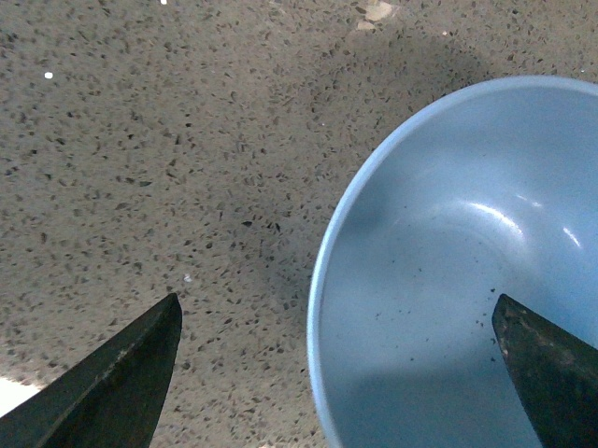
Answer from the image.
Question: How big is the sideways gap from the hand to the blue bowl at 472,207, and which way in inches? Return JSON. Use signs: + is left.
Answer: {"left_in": -2.4}

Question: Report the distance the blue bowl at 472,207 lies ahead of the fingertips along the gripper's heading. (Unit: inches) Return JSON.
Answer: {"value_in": 2.1}

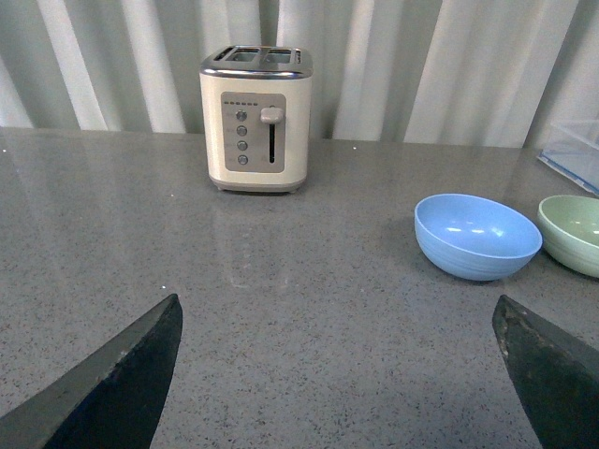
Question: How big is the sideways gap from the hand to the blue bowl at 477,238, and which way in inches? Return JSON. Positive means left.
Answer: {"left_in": -8.3}

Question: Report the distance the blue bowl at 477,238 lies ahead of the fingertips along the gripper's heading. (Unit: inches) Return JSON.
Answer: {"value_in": 12.2}

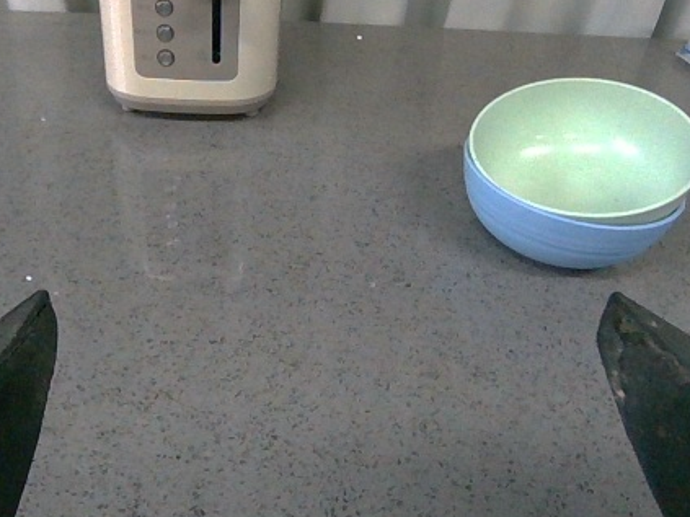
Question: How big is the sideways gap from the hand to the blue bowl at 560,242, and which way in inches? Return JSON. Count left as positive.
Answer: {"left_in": -6.5}

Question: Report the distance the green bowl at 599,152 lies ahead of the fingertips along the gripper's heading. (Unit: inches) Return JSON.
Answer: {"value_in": 12.7}

